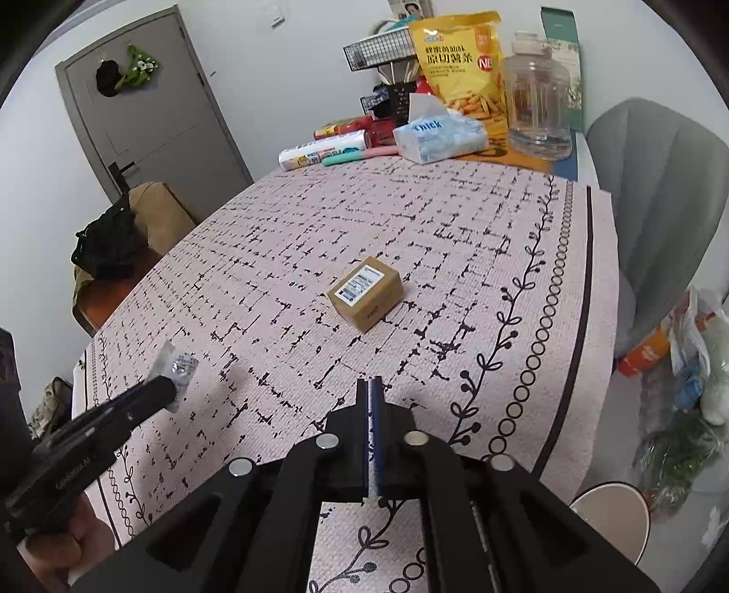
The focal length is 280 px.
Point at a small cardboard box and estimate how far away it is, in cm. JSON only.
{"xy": [367, 292], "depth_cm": 19.3}
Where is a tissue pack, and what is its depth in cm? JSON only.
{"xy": [440, 137], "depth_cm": 35.4}
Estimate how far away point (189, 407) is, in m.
0.198
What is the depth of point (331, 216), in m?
0.339
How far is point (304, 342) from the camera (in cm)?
21.3
